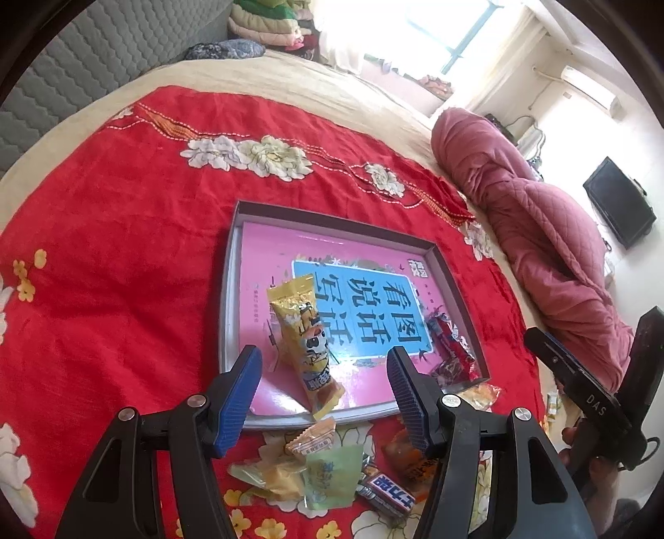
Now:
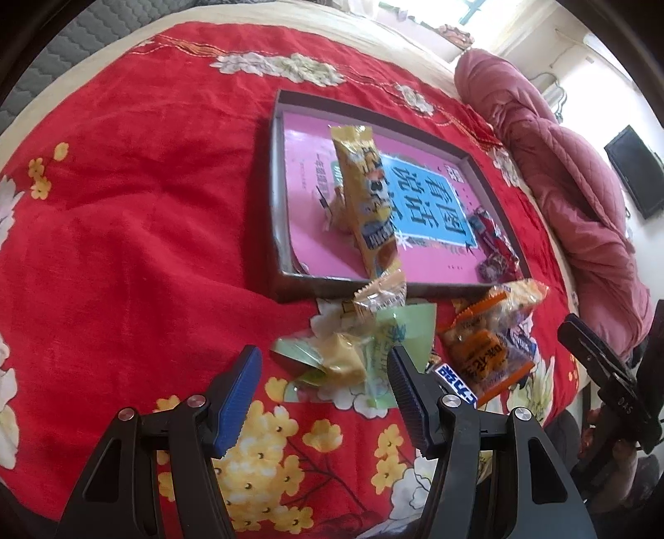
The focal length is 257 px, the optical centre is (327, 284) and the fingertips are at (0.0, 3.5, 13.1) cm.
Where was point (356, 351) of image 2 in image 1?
[292, 479]
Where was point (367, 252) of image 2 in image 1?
[308, 391]
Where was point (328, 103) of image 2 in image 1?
[288, 211]
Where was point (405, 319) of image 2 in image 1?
[332, 458]
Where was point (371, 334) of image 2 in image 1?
[305, 466]
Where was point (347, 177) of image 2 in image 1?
[286, 335]
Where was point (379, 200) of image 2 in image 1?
[315, 355]
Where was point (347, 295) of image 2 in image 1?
[288, 429]
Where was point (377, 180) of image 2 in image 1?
[313, 337]
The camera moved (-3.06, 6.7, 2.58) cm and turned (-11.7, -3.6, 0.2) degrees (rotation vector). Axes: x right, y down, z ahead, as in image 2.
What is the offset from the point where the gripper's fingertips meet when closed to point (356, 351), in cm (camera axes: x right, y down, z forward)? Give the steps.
Match in image 1: (292, 479)
Lens distortion: too large to triangulate
Estimated depth ≈ 13.6 cm
Right of the camera ≈ 1.6 cm
Down from the camera ≈ 3.7 cm
Offset = (right, down, depth) - fingertips = (1.6, 3.7, 13.6) - (0.0, 3.5, 13.1) = (1.6, 0.2, 0.5) cm
If I closed now, would that point be between the fingertips? yes
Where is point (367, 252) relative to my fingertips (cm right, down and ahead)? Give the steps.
Match in image 1: (308, 391)
Lens distortion: too large to triangulate
Estimated depth ≈ 17.8 cm
Right of the camera = (x - centre x) * depth / focal length = (367 - 327) * 17.8 / 257 = 2.8 cm
Down from the camera = (y - centre y) * depth / focal length = (252 - 284) * 17.8 / 257 = -2.2 cm
Offset = (right, down, depth) - fingertips = (2.8, -2.2, 17.8) - (0.0, 3.5, 13.1) = (2.8, -5.7, 4.7) cm
If I closed now, would that point be between the fingertips? no
